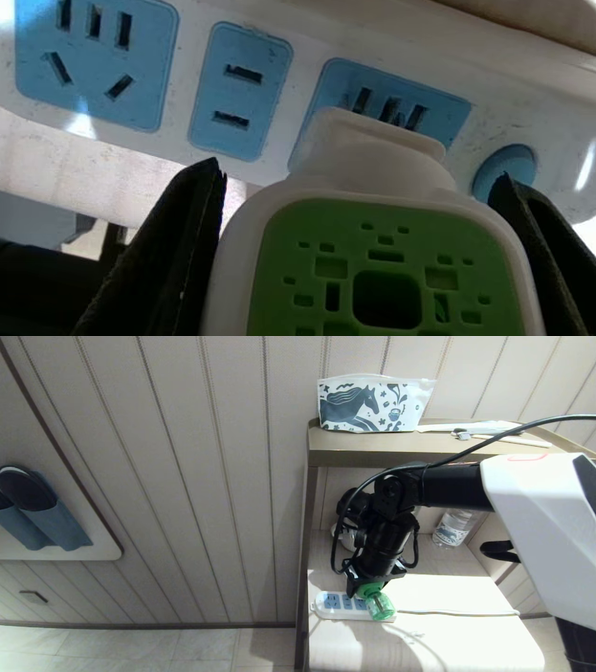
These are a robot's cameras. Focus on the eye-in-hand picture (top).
Prompt: Measured from the camera, is point (306, 259) farther than point (536, 25)?
Response: No.

Prompt: Give me the depth of the strip near (265, 10). Use inches.
Response: I'd estimate 5.6 inches.

Prompt: Depth estimate for point (552, 165), please. Use inches.
Response: Somewhere near 6.2 inches.

Prompt: Depth estimate for point (205, 16), please. Use inches.
Response: Around 5.7 inches.

Prompt: Tell me the distance from the viewpoint to point (515, 122). Use inches.
Response: It's roughly 6.0 inches from the lens.

Prompt: Guess how far point (552, 137) is from the lens. Use inches.
Response: Its depth is about 6.1 inches.

